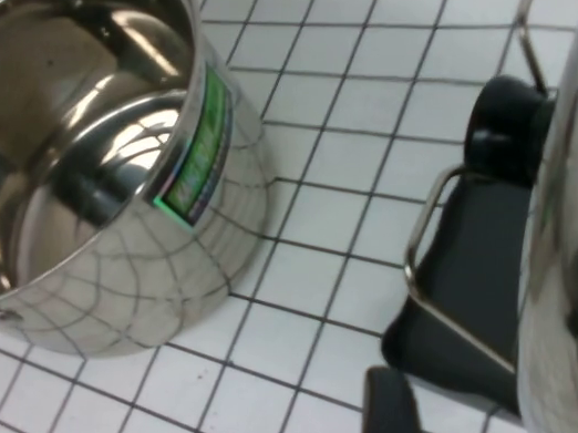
### Say which is more distant from the camera: the spot at x=288, y=165 or the rack at x=473, y=276.
spot at x=288, y=165

### checking depth order, the spot at x=321, y=93 or the spot at x=2, y=322 nearer the camera?
spot at x=2, y=322

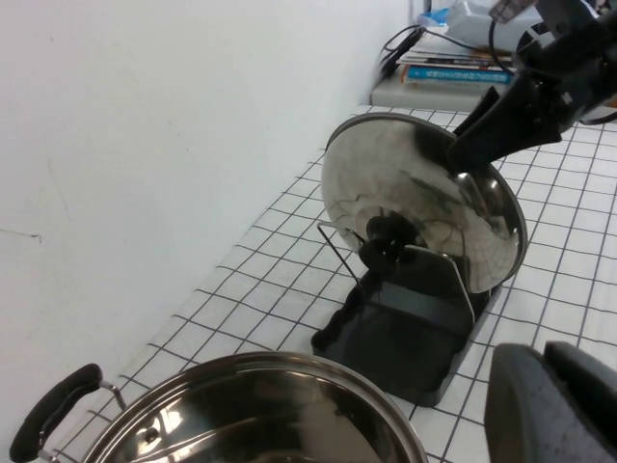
### Say which is more distant from the camera: the pot lid at x=415, y=197 or the rack at x=399, y=333.
rack

### checking depth order, the spot at x=527, y=338 or the spot at x=592, y=184 nearer the camera?
spot at x=527, y=338

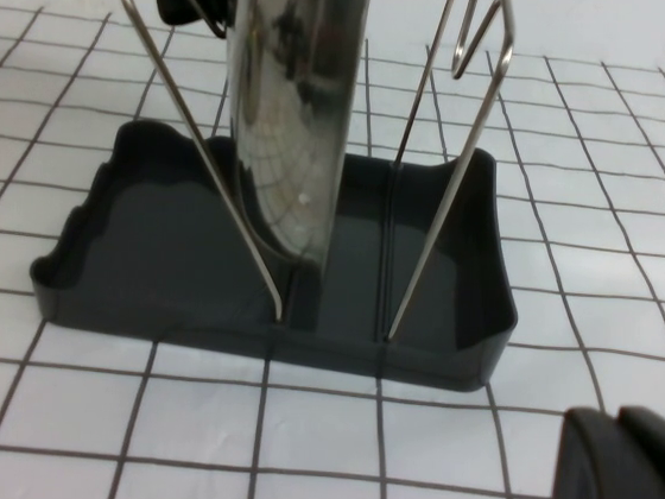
### Say which is more distant from the camera: the pot lid at x=298, y=121 or the spot at x=112, y=314.
spot at x=112, y=314

### checking depth order, the spot at x=581, y=134 or the spot at x=578, y=346 nearer the camera?
spot at x=578, y=346

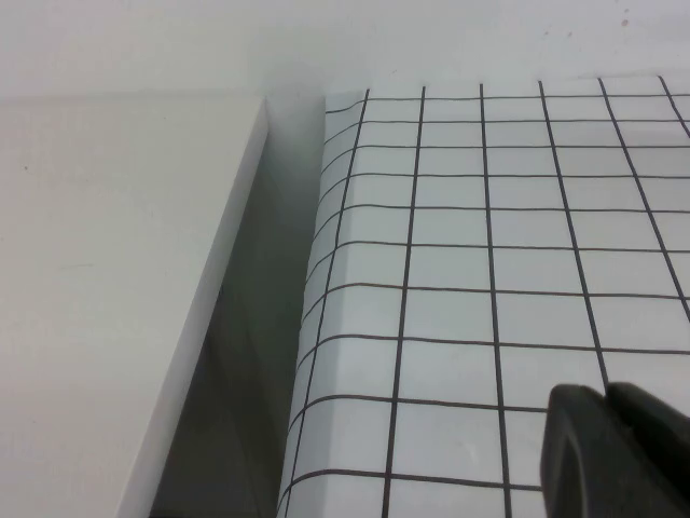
### Say which is more distant from the camera: the spot at x=653, y=152 or the bare checked counter at x=485, y=247.
spot at x=653, y=152

### checking depth order, the spot at x=449, y=376 or the spot at x=605, y=235 nearer the camera?
spot at x=449, y=376

